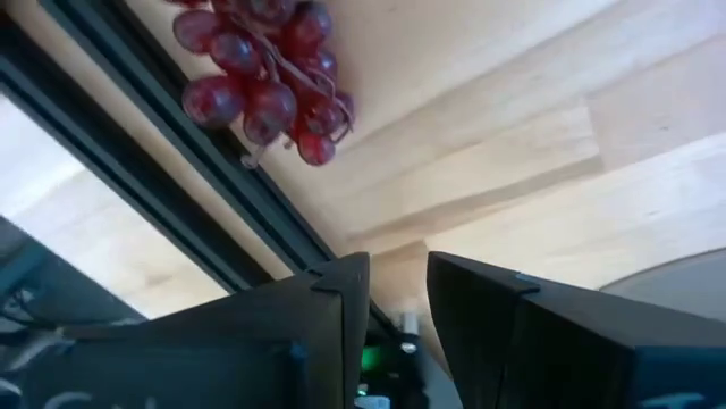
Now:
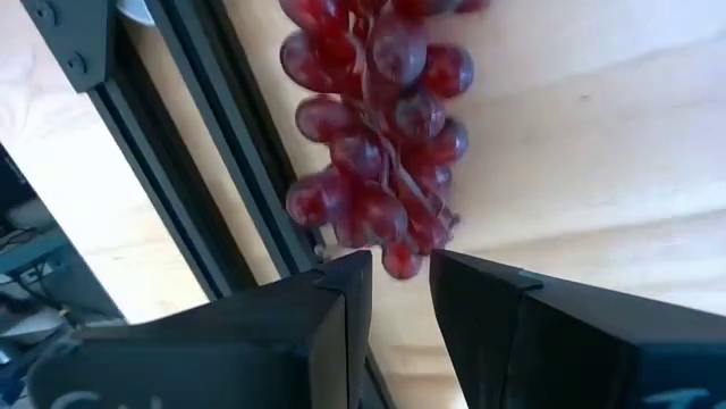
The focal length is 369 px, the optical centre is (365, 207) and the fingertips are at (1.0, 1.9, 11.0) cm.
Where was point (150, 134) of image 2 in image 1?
[55, 96]
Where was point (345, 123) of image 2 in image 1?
[217, 26]
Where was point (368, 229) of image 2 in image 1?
[264, 116]
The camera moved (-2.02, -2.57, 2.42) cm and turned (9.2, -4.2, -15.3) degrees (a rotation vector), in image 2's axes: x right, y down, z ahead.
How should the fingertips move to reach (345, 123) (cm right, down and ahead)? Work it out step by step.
Same point in image 1: (217, 26)
Lens distortion: small
Corrected for the turn = (217, 26) rotated by (-9.2, 4.2, 15.3) degrees = (296, 71)
Parallax in y = 71 - 123 = -52 px
Pixels from centre = 71 - 207 = -136 px
Depth = (focal length * move down - pixels from centre * move ahead) / parallax = (369 * (-2.57) - (-136) * 2.42) / (-52) = (-948.33 - (-329.12)) / (-52) = -619.21 / (-52) = 11.9 cm
Right of the camera = (x - centre x) * depth / focal length = (345 - 365) * 11.9 / 369 = -0.6 cm
Down from the camera = (y - centre y) * depth / focal length = (123 - 207) * 11.9 / 369 = -2.7 cm
Offset = (right, down, depth) - fingertips = (-0.6, -2.7, 11.9) - (1.0, 1.9, 11.0) = (-1.6, -4.6, 0.9) cm
Between the fingers? no
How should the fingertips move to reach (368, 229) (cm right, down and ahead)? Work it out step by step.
Same point in image 1: (264, 116)
Lens distortion: small
Corrected for the turn = (264, 116) rotated by (-9.2, 4.2, 15.3) degrees = (313, 159)
Parallax in y = 159 - 229 = -70 px
Pixels from centre = 159 - 207 = -48 px
Depth = (focal length * move down - pixels from centre * move ahead) / parallax = (369 * (-2.57) - (-48) * 2.42) / (-70) = (-948.33 - (-116.16)) / (-70) = -832.17 / (-70) = 11.9 cm
Right of the camera = (x - centre x) * depth / focal length = (368 - 365) * 11.9 / 369 = 0.1 cm
Down from the camera = (y - centre y) * depth / focal length = (229 - 207) * 11.9 / 369 = 0.7 cm
Offset = (right, down, depth) - fingertips = (0.1, 0.7, 11.9) - (1.0, 1.9, 11.0) = (-0.9, -1.2, 0.9) cm
Between the fingers? maybe
